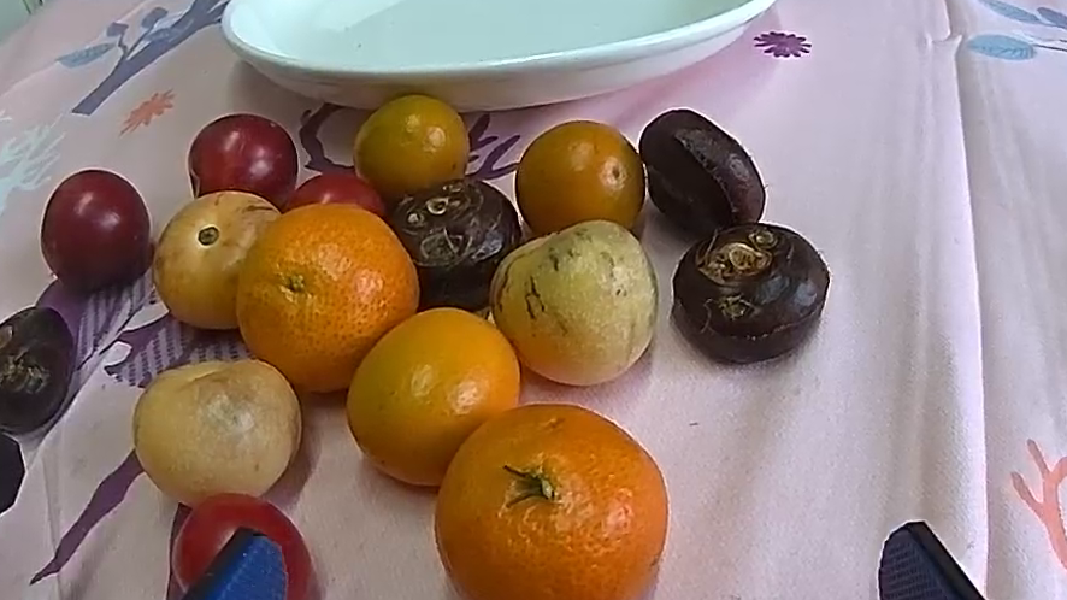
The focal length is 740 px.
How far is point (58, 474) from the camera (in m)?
0.17
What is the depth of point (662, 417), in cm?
18.0
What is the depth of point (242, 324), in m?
0.17
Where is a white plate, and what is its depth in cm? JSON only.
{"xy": [490, 0], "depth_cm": 34.8}
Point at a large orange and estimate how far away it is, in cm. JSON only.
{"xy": [436, 375], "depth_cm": 15.7}
